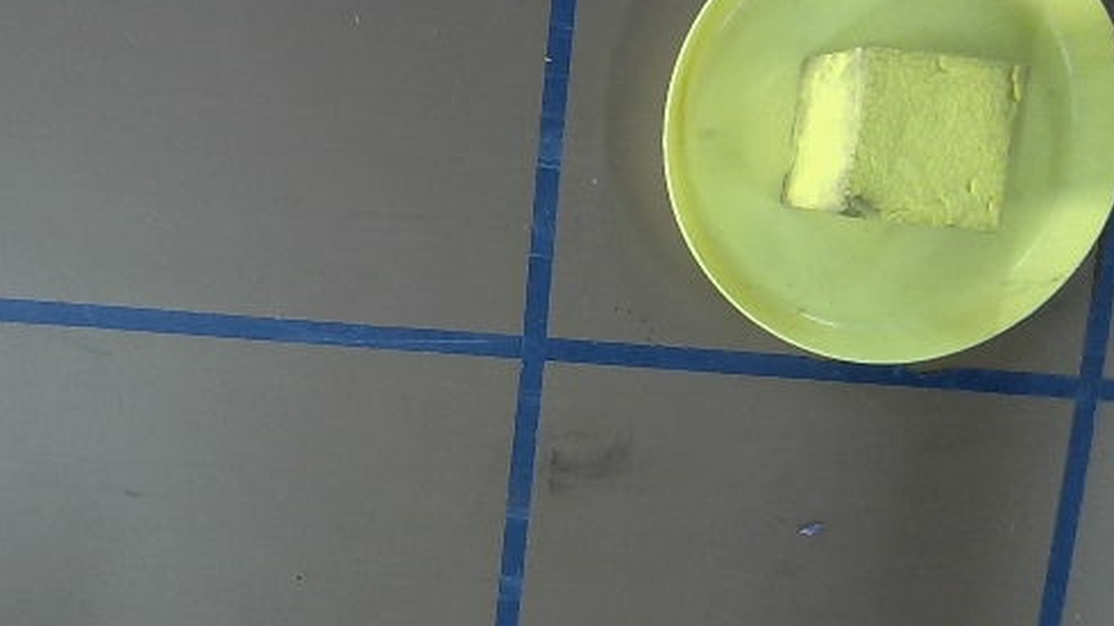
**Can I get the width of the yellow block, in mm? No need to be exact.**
Approximately 78 mm.

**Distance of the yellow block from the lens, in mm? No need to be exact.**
About 369 mm from the camera.

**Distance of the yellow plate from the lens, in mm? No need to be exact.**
About 431 mm from the camera.

